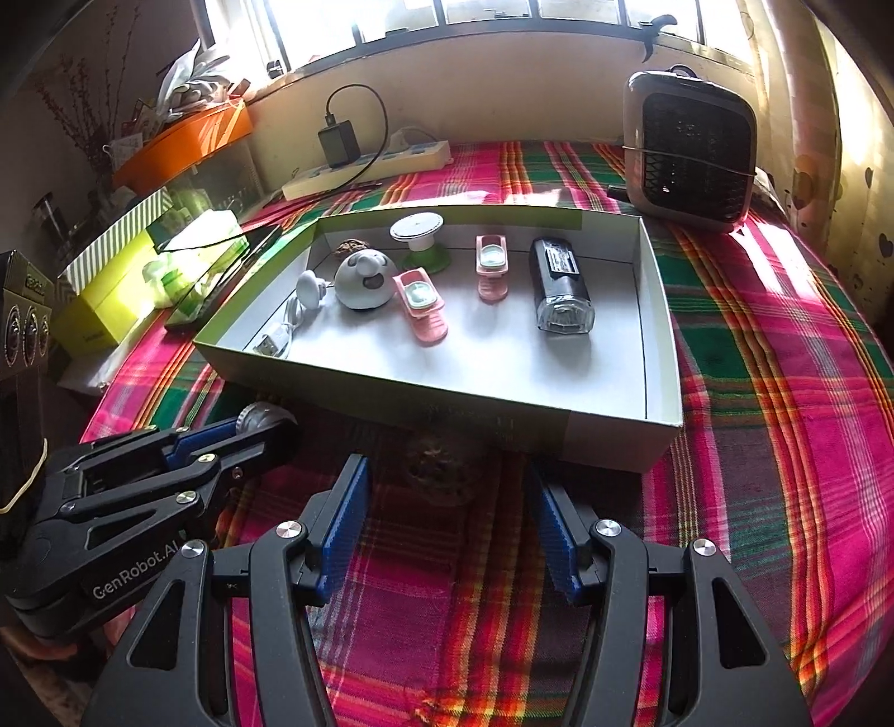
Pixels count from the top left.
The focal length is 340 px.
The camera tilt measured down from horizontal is 47 degrees.
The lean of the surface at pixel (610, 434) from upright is 0 degrees.
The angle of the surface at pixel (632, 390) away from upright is 87 degrees.
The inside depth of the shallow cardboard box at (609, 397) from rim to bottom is 36 millimeters.
